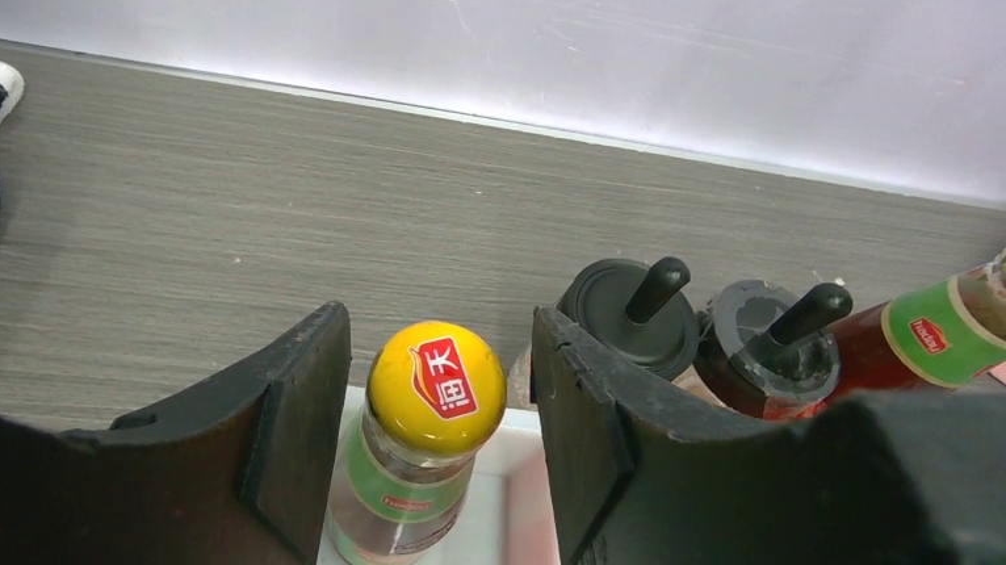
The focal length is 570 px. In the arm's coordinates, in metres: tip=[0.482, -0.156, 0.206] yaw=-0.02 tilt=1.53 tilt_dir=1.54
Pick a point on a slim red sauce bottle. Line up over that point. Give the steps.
Slim red sauce bottle: at (922, 342)
Going straight down, the gripper lands at: (377, 501)
Gap right in the picture ≈ 0.209 m
Gap up in the picture ≈ 0.034 m
Picture right, in the arm's axes = (cos(yaw), sin(yaw)) = (cos(-0.02), sin(-0.02)) = (1.000, -0.020)
Picture up, in the arm's axes = (-sin(yaw), cos(yaw)) = (0.020, 1.000)
Move = gap right · picture right + gap up · picture up = 0.209 · (1.000, -0.020) + 0.034 · (0.020, 1.000) = (0.210, 0.030) m
Target = tip + move = (0.482, -0.156) + (0.210, 0.030) = (0.692, -0.126) m
Distance to move = √(0.210² + 0.030²) = 0.212 m
Lined up before moving (within 0.02 m)? 0.212 ≥ 0.02, so no
